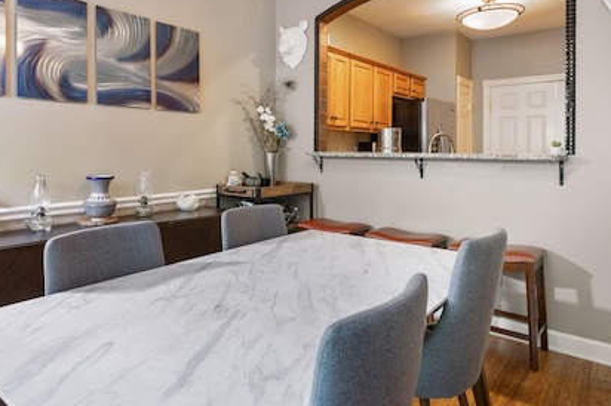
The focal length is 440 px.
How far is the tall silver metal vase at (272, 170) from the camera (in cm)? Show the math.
Endpoints: (272, 151), (272, 185)
Real span ≈ 28.8 cm
Apparent span = 185 − 151 = 34 px
Depth = focal length × real span / apparent span = 440 × 28.8 / 34 = 372.7 cm
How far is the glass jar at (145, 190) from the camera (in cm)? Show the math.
Endpoints: (145, 170), (144, 217)
Real span ≈ 30.2 cm
Apparent span = √((145 − 144)² + (217 − 170)²) = 47 px
Depth = focal length × real span / apparent span = 440 × 30.2 / 47 = 282.7 cm
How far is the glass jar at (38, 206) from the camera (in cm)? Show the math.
Endpoints: (39, 173), (39, 231)
Real span ≈ 30.6 cm
Apparent span = 231 − 173 = 58 px
Depth = focal length × real span / apparent span = 440 × 30.6 / 58 = 232.1 cm
